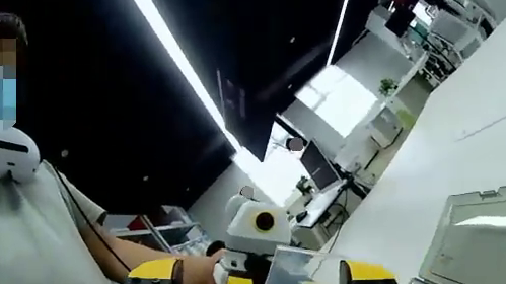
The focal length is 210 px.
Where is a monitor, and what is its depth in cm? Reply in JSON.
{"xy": [321, 171], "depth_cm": 103.6}
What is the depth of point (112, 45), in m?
1.42
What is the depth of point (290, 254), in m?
0.12
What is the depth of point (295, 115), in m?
4.95
